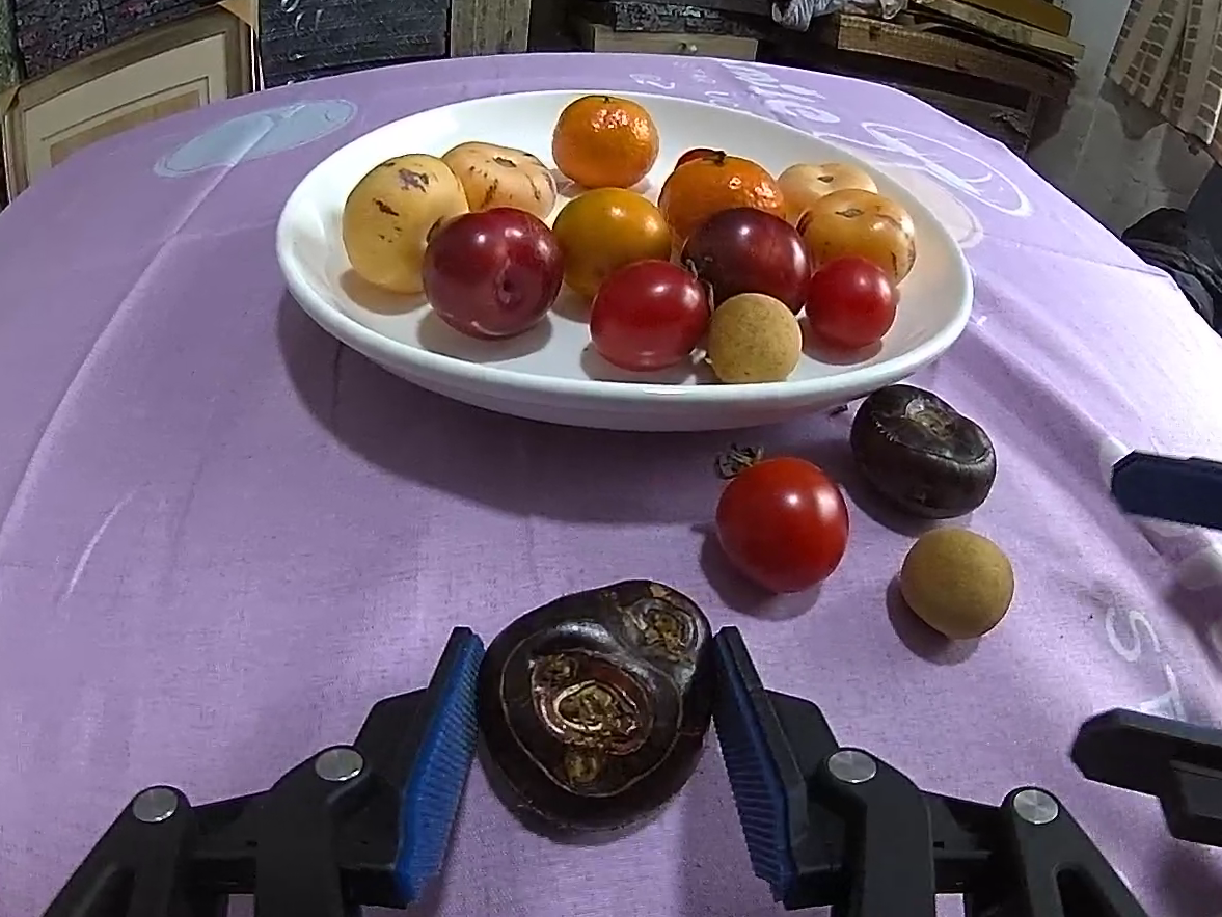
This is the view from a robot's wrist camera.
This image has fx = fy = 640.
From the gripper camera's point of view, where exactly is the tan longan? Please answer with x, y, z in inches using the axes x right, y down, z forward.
(3.2, 0.9, 5.0)
